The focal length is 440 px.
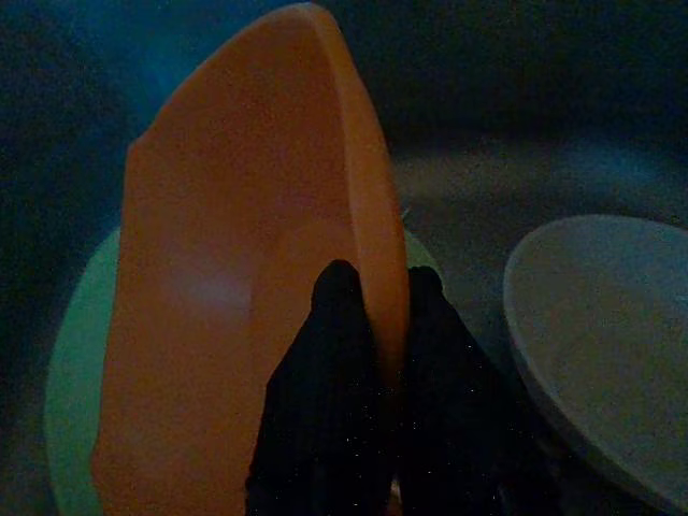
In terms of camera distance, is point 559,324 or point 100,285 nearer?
point 559,324

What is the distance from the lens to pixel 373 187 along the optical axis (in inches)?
3.17

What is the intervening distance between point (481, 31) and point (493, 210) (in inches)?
4.16

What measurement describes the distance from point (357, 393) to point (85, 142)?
27.0cm

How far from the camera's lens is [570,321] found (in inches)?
8.19

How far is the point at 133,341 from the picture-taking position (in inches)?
8.51

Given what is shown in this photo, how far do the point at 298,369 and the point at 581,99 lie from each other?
0.890ft

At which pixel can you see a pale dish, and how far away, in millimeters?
(602, 345), 204 millimeters

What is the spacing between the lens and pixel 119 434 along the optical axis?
202mm

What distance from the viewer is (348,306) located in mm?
72

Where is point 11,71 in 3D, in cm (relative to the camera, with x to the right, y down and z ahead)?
(-17.1, -9.3, 22.2)

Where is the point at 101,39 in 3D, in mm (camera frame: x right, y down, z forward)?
(-131, -115, 232)

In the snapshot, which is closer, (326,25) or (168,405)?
(326,25)

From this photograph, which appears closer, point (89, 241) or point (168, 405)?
point (168, 405)

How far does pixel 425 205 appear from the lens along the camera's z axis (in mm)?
288

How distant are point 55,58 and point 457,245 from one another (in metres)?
0.25

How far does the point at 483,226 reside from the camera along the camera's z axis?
271 millimetres

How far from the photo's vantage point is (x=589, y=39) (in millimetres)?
234
